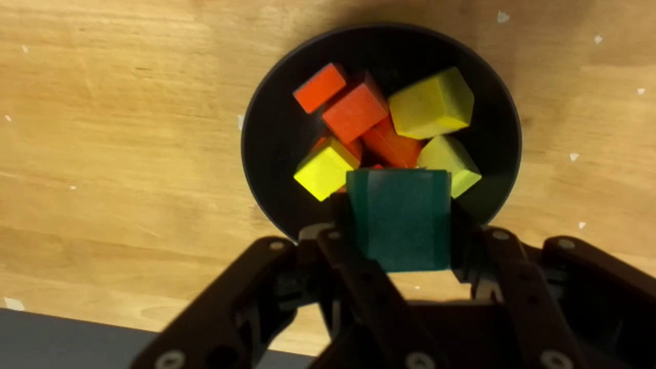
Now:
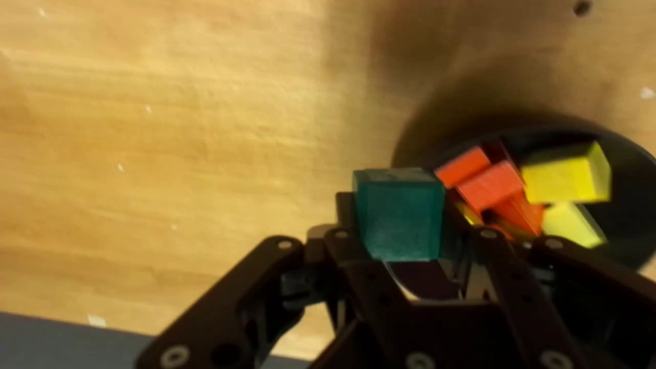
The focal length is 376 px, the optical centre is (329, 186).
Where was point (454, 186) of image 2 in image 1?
[316, 113]
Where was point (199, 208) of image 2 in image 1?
[93, 164]
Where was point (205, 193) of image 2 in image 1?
[97, 147]
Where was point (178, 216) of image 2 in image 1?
[74, 173]
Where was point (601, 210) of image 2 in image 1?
[471, 139]
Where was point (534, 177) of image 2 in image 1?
[399, 105]
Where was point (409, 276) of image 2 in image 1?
[287, 219]
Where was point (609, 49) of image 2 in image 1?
out of view
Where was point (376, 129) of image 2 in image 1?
[252, 65]
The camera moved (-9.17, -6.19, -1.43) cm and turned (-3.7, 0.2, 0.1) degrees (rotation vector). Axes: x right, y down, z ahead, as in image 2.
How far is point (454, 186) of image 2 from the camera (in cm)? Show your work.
In image 1: (316, 113)
Lens distortion: small
With the camera's turn undone = (316, 113) rotated by (3.7, -0.2, -0.1) degrees = (314, 87)
Disparity in x = 314 - 454 = -140 px
Pixels from centre = 314 - 329 = -15 px
Depth = (focal length * move right - pixels from centre * move ahead) / disparity = (376 * (-9.17) - (-15) * (-1.43)) / (-140) = (-3447.92 - 21.45) / (-140) = -3469.37 / (-140) = 24.8 cm
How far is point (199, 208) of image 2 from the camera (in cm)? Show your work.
In image 1: (93, 164)
Lens distortion: small
With the camera's turn undone = (93, 164) rotated by (3.7, -0.2, -0.1) degrees = (90, 140)
Disparity in x = 90 - 199 = -109 px
Pixels from centre = 90 - 329 = -239 px
Depth = (focal length * move right - pixels from centre * move ahead) / disparity = (376 * (-9.17) - (-239) * (-1.43)) / (-109) = (-3447.92 - 341.77) / (-109) = -3789.69 / (-109) = 34.8 cm
